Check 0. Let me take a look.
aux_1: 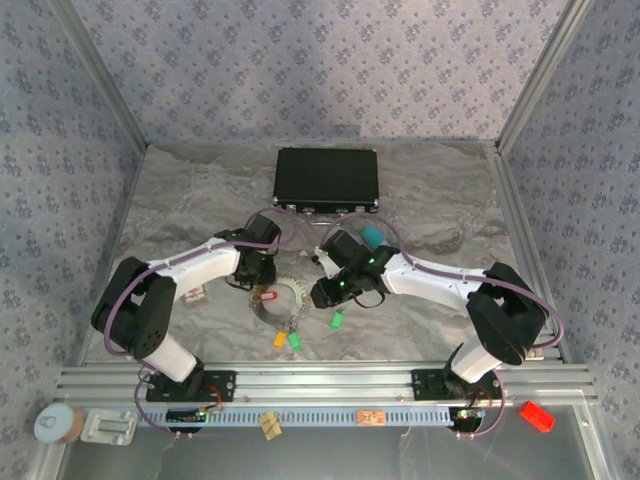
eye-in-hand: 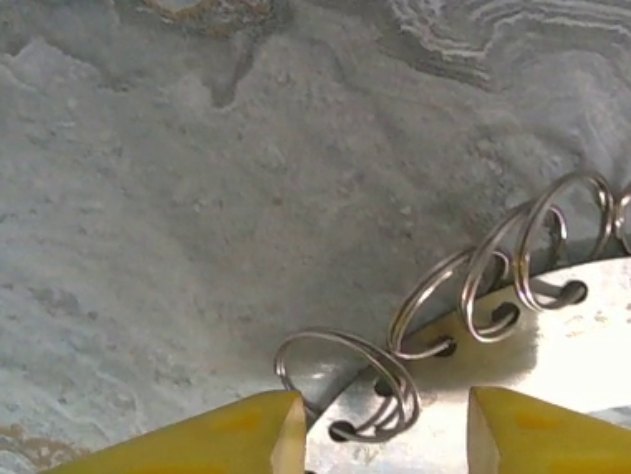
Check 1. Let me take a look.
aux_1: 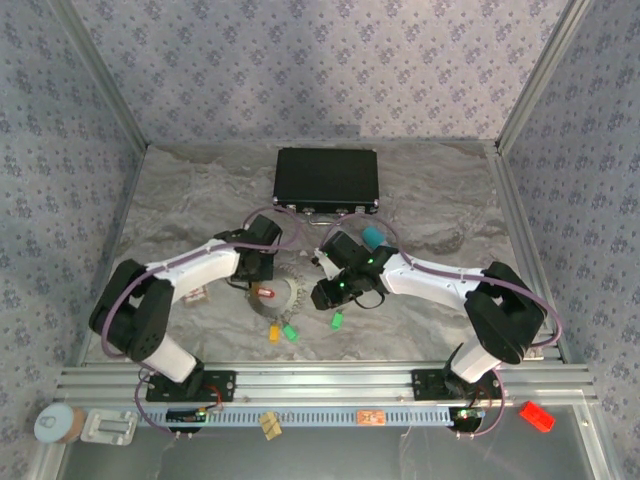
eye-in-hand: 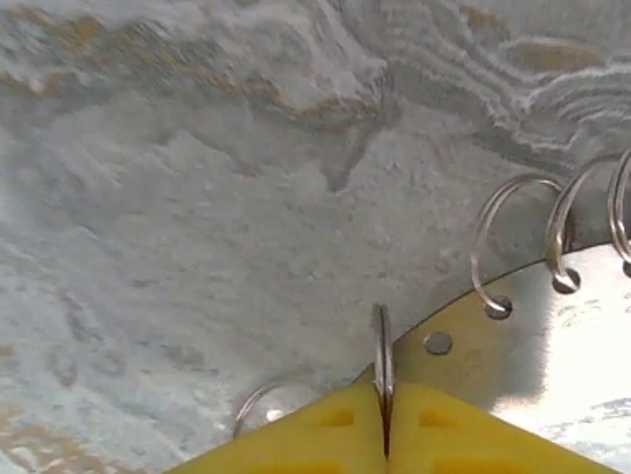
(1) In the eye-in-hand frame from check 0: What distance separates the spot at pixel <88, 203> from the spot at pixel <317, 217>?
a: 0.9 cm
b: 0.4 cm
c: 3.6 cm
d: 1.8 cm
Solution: c
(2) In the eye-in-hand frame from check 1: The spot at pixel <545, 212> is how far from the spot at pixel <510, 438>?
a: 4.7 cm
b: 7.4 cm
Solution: a
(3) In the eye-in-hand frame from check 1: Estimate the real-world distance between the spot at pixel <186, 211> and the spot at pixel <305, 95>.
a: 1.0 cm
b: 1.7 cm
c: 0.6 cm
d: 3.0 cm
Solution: d
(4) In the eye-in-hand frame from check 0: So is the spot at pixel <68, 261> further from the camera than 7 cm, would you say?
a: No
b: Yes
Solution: b
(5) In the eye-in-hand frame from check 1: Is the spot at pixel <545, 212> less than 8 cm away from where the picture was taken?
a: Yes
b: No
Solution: b
